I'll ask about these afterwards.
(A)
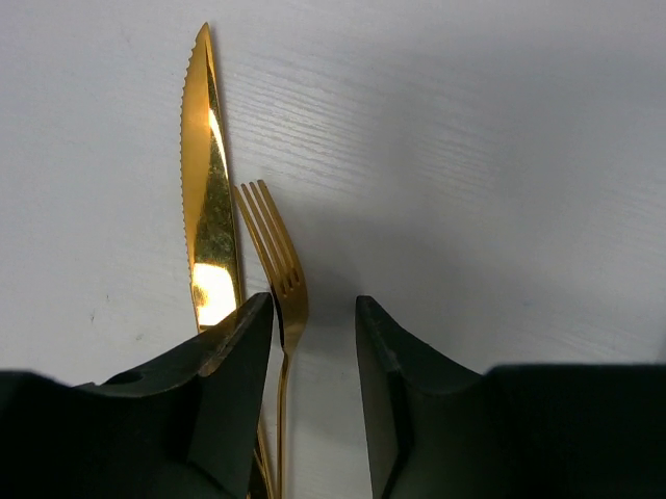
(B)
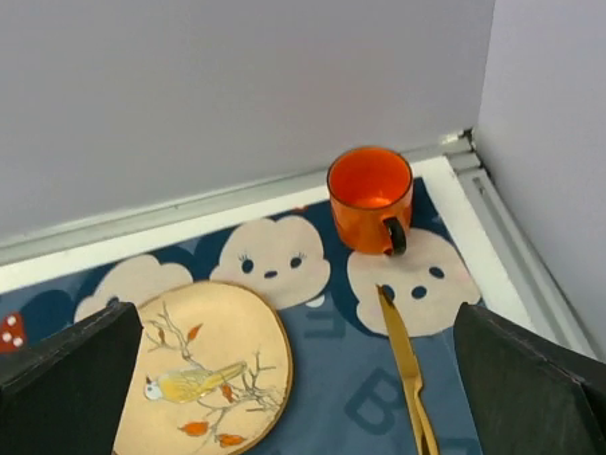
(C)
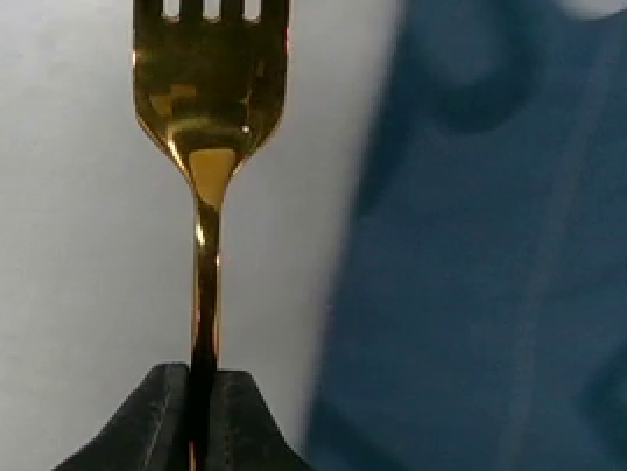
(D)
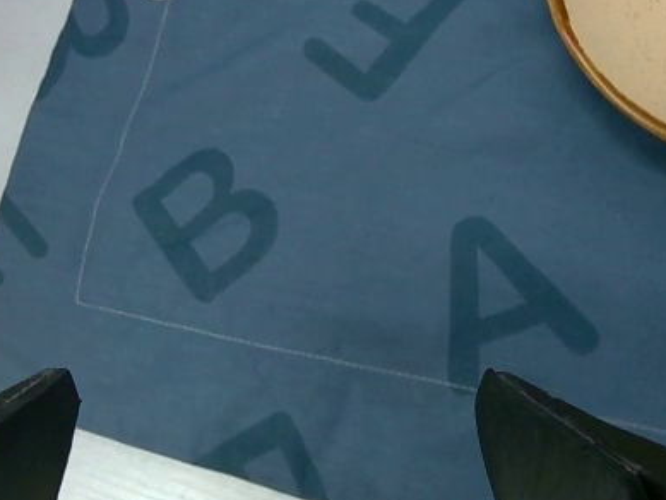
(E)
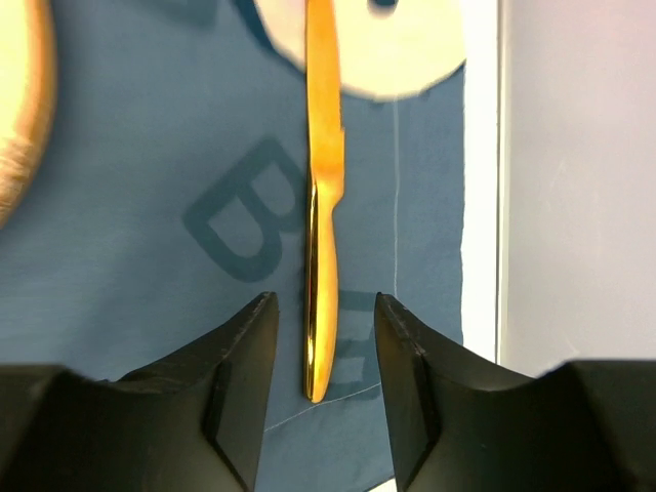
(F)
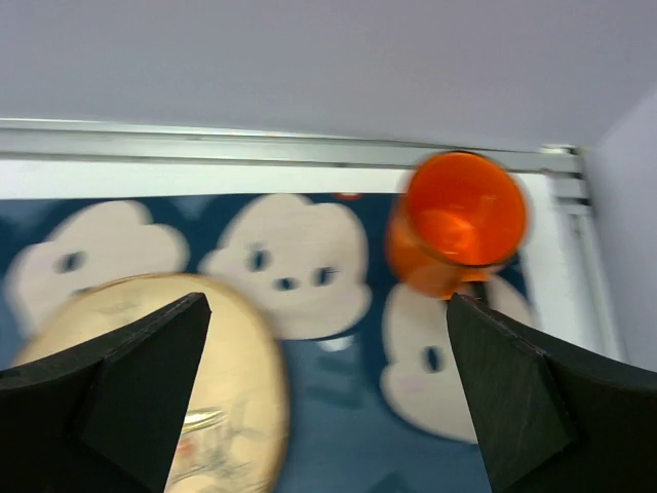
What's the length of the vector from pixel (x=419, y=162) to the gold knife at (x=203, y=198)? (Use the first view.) 7.6 centimeters
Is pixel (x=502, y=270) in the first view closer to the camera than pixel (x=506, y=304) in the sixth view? yes
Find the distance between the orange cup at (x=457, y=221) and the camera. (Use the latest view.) 34.7 centimeters
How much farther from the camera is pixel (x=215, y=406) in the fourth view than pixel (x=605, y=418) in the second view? 16.8 centimeters
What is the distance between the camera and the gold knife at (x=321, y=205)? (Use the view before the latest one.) 18.9 centimeters
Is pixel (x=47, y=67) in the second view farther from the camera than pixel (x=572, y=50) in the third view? yes
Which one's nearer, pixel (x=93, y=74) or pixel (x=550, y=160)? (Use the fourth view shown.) pixel (x=550, y=160)
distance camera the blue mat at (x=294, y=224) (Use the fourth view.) 25.5 centimeters
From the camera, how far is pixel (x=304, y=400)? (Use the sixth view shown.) 30.1 centimeters
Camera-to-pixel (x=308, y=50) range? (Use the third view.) 21.7 centimeters
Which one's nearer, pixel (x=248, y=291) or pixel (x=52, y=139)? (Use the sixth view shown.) pixel (x=248, y=291)
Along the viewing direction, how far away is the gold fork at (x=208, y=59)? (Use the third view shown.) 13.9 centimeters
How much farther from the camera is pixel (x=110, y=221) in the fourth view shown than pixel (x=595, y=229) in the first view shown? 13.5 centimeters
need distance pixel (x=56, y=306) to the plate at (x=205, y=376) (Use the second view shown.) 21.6 centimeters
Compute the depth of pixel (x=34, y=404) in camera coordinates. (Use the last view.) 6.3 centimeters
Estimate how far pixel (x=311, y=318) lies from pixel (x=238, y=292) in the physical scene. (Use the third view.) 1.9 centimeters
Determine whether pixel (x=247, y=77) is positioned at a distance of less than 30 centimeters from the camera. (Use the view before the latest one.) yes
